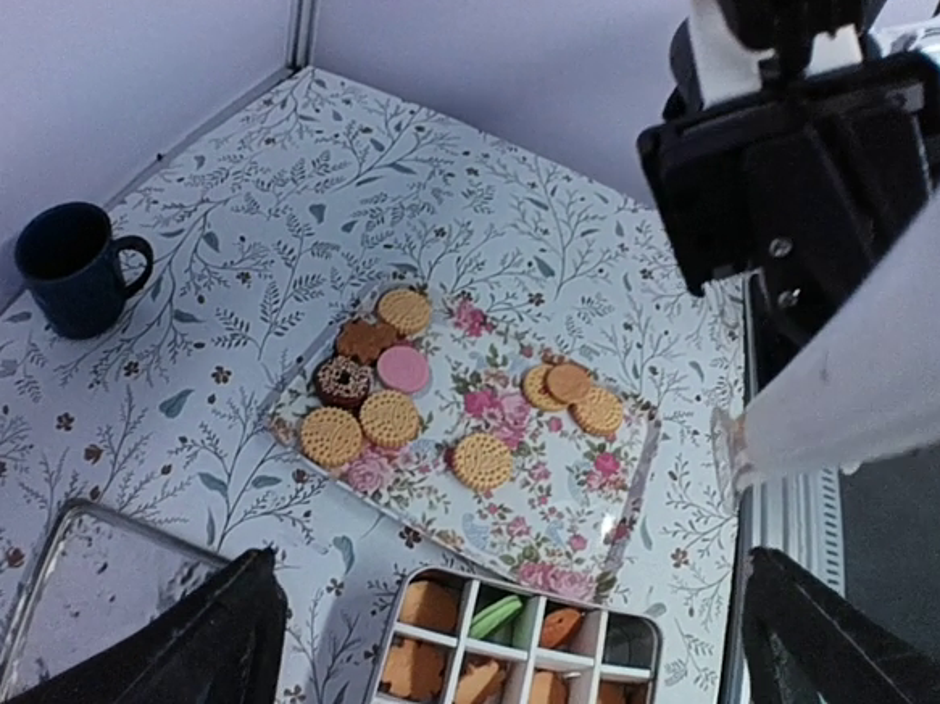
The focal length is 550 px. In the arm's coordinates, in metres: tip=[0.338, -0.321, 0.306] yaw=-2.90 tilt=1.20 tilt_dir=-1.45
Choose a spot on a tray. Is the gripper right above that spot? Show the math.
Tray: at (550, 530)
Going straight down, the gripper lands at: (385, 668)
Error right in the image ≈ 0.122 m
Error up in the image ≈ 0.120 m
Image right, in the arm's axes = (cos(yaw), sin(yaw)) = (cos(-2.90), sin(-2.90)) = (-0.971, -0.239)
Image up, in the arm's axes = (-sin(yaw), cos(yaw)) = (0.239, -0.971)
Move = error right × image right + error up × image up = 0.122 × (-0.971, -0.239) + 0.120 × (0.239, -0.971) = (-0.090, -0.146) m
Target = tip + move = (0.338, -0.321) + (-0.090, -0.146) = (0.248, -0.467) m
Distance to move = √((-0.090)² + (-0.146)²) = 0.172 m
Lined up (within 0.02 m)? 0.172 ≥ 0.02, so no
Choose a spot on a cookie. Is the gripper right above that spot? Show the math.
Cookie: at (389, 414)
Going straight down, the gripper lands at: (385, 668)
Error right in the image ≈ -0.014 m
Error up in the image ≈ 0.195 m
Image right, in the arm's axes = (cos(yaw), sin(yaw)) = (cos(-2.90), sin(-2.90)) = (-0.971, -0.239)
Image up, in the arm's axes = (-sin(yaw), cos(yaw)) = (0.239, -0.971)
Move = error right × image right + error up × image up = -0.014 × (-0.971, -0.239) + 0.195 × (0.239, -0.971) = (0.060, -0.186) m
Target = tip + move = (0.338, -0.321) + (0.060, -0.186) = (0.398, -0.507) m
Distance to move = √(0.060² + (-0.186)²) = 0.195 m
Lined up (within 0.02 m)? 0.195 ≥ 0.02, so no
